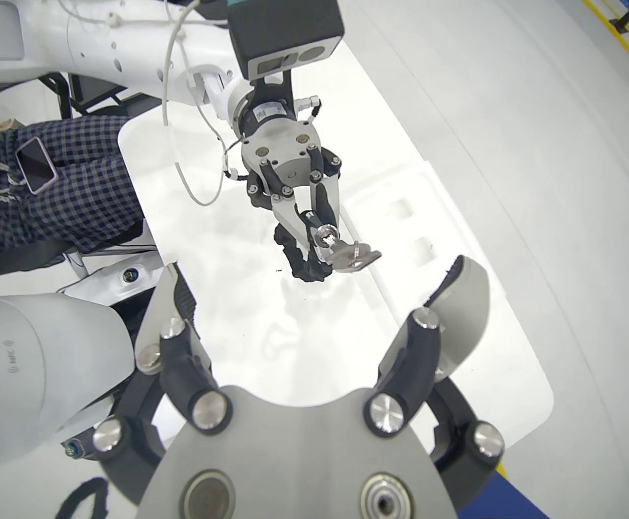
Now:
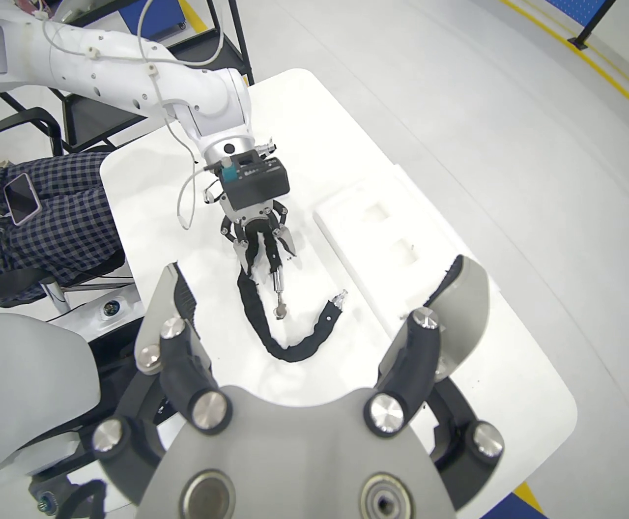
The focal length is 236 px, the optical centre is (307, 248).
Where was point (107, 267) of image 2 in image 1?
[127, 236]
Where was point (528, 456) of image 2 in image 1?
[506, 435]
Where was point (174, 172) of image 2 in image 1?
[196, 147]
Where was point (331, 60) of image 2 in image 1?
[357, 14]
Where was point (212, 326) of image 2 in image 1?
[237, 306]
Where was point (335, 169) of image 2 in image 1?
[362, 158]
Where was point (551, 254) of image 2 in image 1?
[554, 248]
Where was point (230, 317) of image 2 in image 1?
[254, 299]
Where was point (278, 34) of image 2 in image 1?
out of view
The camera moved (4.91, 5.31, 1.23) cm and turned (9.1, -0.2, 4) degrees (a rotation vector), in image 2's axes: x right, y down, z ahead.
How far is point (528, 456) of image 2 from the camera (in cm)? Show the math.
In image 1: (506, 435)
Lens distortion: too large to triangulate
Depth ≈ 35.0 cm
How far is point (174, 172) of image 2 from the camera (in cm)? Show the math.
In image 1: (196, 147)
Lens distortion: small
Without the rotation = (196, 147) rotated by (-9.1, 0.2, -4) degrees = (197, 196)
Parallax in y = 196 - 172 = 24 px
Pixels from centre = 196 - 248 = -52 px
Depth = (focal length * move down - pixels from centre * move ahead) / parallax = (236 * 5.31 - (-52) * 1.23) / 24 = (1253.16 - (-63.96)) / 24 = 1317.12 / 24 = 54.9 cm
